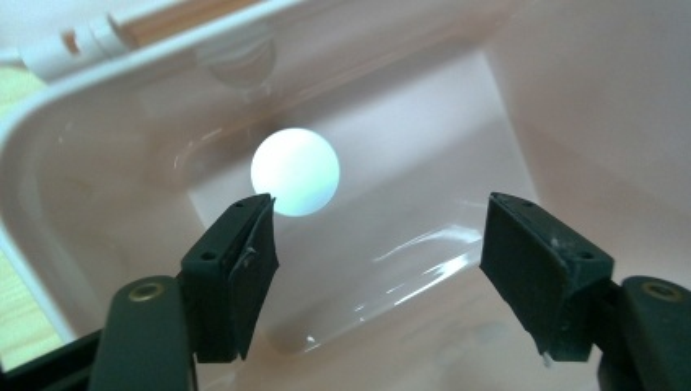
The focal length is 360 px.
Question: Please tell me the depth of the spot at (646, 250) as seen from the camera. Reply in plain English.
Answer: 17.1 cm.

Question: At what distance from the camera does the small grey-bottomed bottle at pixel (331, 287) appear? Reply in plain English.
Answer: The camera can't see the small grey-bottomed bottle from here.

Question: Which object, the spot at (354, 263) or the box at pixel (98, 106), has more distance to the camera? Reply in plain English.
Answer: The spot at (354, 263) lies farther out.

